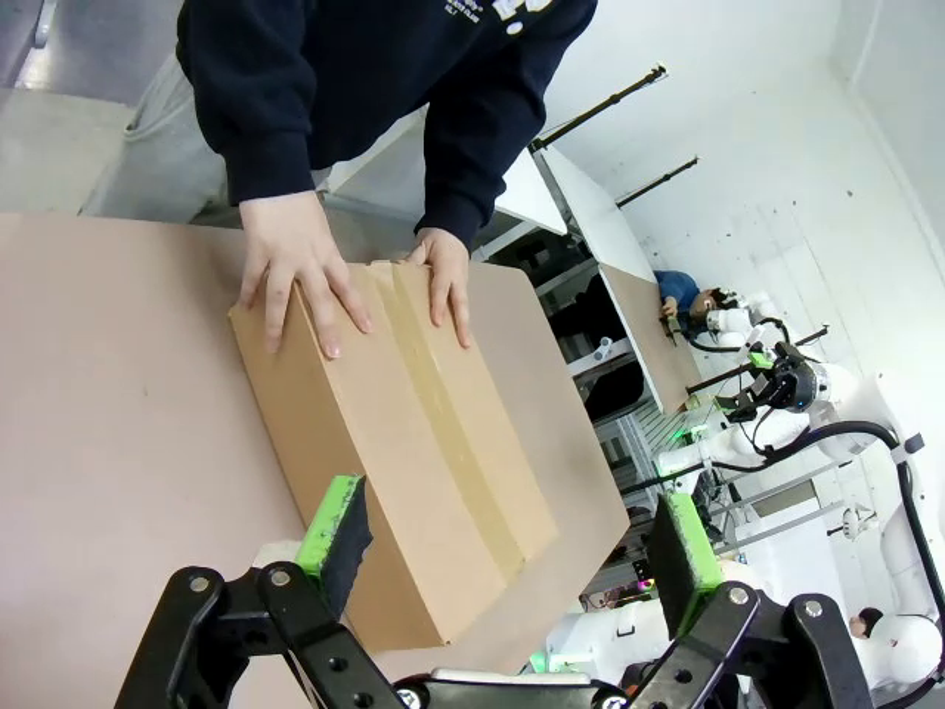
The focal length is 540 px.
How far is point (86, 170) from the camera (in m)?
1.182
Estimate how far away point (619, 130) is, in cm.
256.1
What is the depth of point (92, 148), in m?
1.217
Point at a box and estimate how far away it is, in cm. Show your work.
Position in the image: (405, 412)
Edges: (338, 306), (472, 622)
Size in pixels = sqrt((472 - 338)**2 + (622 - 306)**2) = 343 px
Real size ~ 30.2 cm
Depth = focal length * real size / size in pixels = 540 * 30.2 / 343 = 47.5 cm
